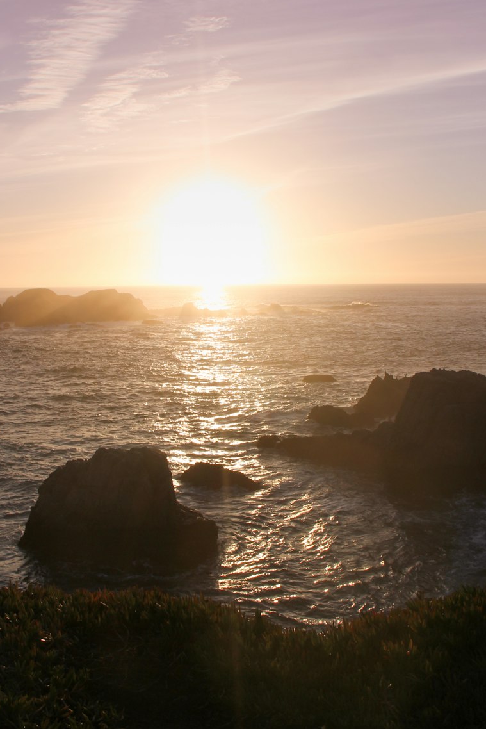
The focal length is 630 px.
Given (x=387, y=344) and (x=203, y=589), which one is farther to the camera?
(x=387, y=344)

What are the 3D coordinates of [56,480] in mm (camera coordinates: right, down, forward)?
(-6039, 3733, 20621)

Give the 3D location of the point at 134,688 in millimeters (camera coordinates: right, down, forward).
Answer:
(-1548, 4587, 9262)

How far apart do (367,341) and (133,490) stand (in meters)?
60.0

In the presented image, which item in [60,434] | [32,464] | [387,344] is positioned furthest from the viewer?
[387,344]

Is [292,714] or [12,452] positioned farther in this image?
[12,452]

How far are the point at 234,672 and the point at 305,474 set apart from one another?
18.0 m

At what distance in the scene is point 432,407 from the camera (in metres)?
26.9

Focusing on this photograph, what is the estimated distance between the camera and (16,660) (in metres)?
9.29

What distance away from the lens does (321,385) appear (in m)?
46.6

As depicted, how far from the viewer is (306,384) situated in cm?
4731

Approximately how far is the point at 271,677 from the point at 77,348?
2723 inches

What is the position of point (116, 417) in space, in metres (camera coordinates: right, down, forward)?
(-7.41, 3.08, 36.99)

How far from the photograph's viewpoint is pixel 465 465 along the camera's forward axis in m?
25.7

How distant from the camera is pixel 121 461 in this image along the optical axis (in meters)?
20.5

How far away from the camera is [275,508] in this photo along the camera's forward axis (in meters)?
23.3

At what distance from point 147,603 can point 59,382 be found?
40.6 m

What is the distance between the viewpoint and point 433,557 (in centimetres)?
1919

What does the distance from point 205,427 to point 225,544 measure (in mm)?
15323

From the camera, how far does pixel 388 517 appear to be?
2248cm

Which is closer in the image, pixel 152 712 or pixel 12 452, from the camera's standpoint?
pixel 152 712

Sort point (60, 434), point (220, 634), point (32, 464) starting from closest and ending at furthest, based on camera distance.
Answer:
point (220, 634) → point (32, 464) → point (60, 434)

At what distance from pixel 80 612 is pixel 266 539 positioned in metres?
10.4
